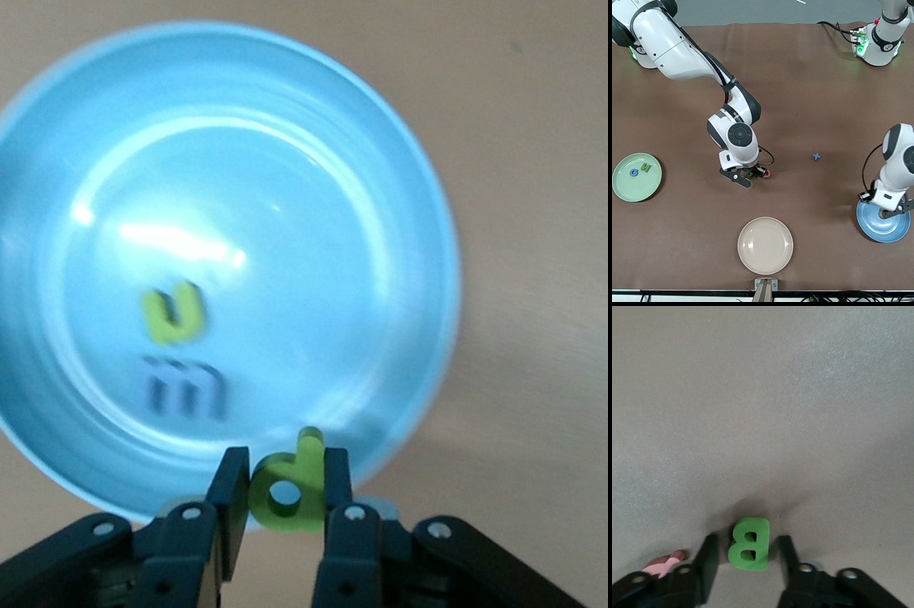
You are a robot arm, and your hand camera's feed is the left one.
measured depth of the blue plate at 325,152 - 20.6 cm
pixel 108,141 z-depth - 20.7 cm
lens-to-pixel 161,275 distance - 21.3 cm
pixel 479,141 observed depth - 21.6 cm
